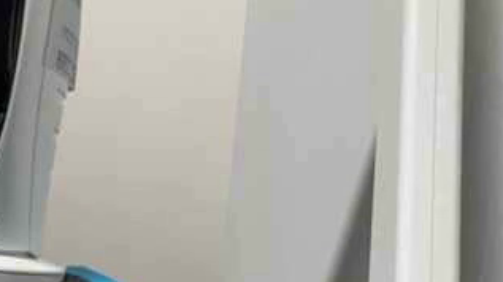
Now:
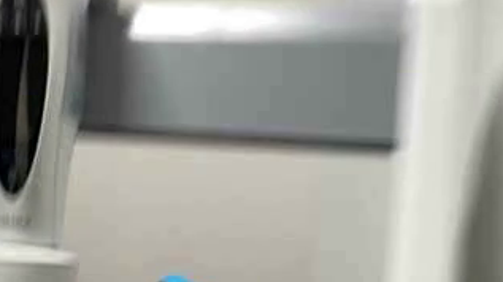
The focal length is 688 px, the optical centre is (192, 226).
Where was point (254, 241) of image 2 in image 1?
[149, 170]
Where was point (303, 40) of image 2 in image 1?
out of view
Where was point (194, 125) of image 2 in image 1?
out of view
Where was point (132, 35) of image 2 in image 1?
out of view
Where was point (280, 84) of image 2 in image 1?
out of view
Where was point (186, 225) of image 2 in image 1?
[79, 155]
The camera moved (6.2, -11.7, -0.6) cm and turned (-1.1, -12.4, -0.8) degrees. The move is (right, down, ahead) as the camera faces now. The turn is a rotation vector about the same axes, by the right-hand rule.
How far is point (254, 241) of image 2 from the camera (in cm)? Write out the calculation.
Same point in image 1: (149, 170)
Lens distortion: small
With the camera's turn undone = (149, 170) rotated by (1.1, 12.4, 0.8) degrees = (300, 156)
Disparity in y = 156 - 241 = -85 px
Pixels from centre = 156 - 226 = -70 px
Depth = (focal length * move down - pixels from centre * move ahead) / disparity = (688 * (-11.7) - (-70) * (-0.6)) / (-85) = (-8049.6 - 42) / (-85) = -8091.6 / (-85) = 95.2 cm
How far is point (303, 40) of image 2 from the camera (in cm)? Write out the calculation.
Same point in image 1: out of view, so can't triangulate
Depth ≈ 24.4 cm
